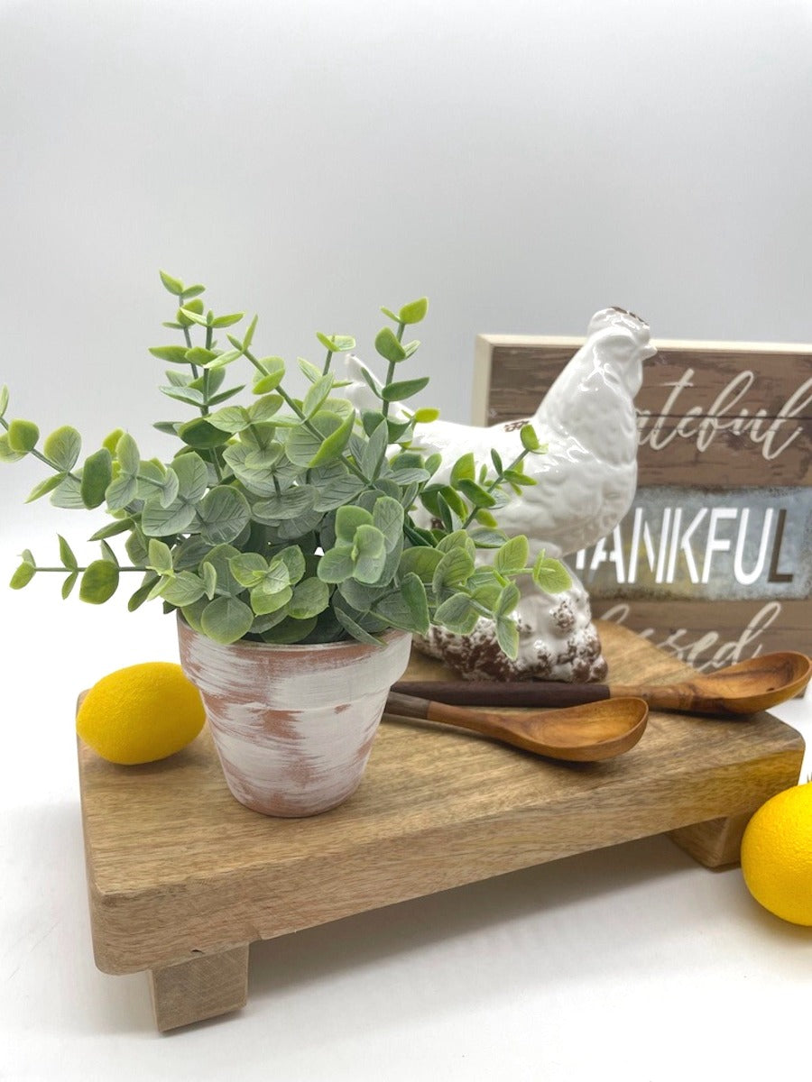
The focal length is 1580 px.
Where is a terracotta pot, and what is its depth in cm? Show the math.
Position in the image: (292, 714)
Edge pixels: (206, 710), (379, 719)
Size in pixels = √((379 − 206)² + (719 − 710)²) = 173 px
Actual size ≈ 7.8 cm
Depth = focal length × actual size / size in pixels = 1580 × 7.8 / 173 = 71.2 cm
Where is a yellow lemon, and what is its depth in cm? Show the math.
Position in the image: (141, 713)
Edge pixels: (76, 730), (199, 698)
Size in pixels = √((199 − 76)² + (730 − 698)²) = 127 px
Actual size ≈ 6.2 cm
Depth = focal length × actual size / size in pixels = 1580 × 6.2 / 127 = 77.1 cm
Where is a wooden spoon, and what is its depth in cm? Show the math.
Position in the image: (540, 726)
Edge pixels: (386, 713), (642, 732)
Size in pixels = √((642 − 386)² + (732 − 713)²) = 257 px
Actual size ≈ 13.3 cm
Depth = focal length × actual size / size in pixels = 1580 × 13.3 / 257 = 81.8 cm
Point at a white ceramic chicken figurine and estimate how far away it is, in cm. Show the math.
Position in the image: (554, 497)
Edge pixels: (512, 678), (600, 312)
Size in pixels = √((600 − 512)² + (678 − 312)²) = 376 px
Actual size ≈ 20.9 cm
Depth = focal length × actual size / size in pixels = 1580 × 20.9 / 376 = 87.8 cm
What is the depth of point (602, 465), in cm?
87.0
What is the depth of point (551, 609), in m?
0.902
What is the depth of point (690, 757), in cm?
81.9
